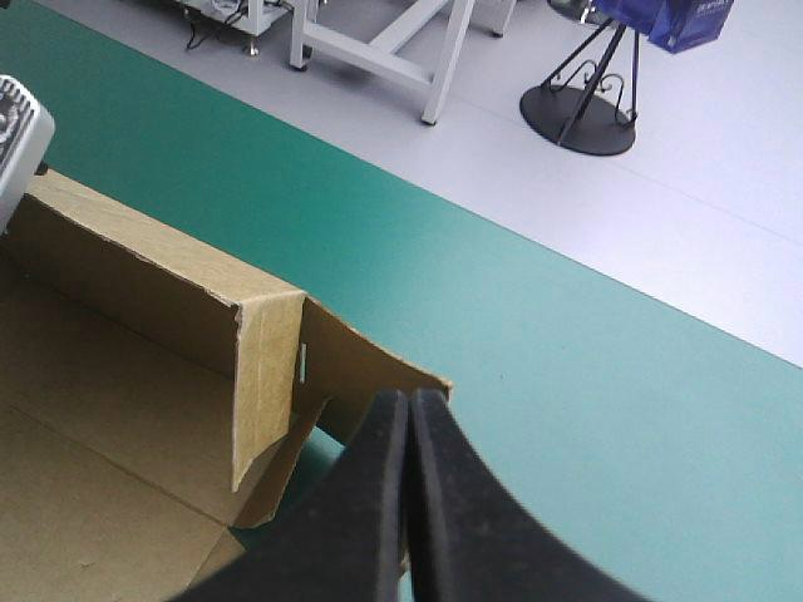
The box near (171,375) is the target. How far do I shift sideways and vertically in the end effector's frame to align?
The gripper should go 19.4 cm left and 19.2 cm down.
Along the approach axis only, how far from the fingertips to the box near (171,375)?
Looks like 35.3 cm.
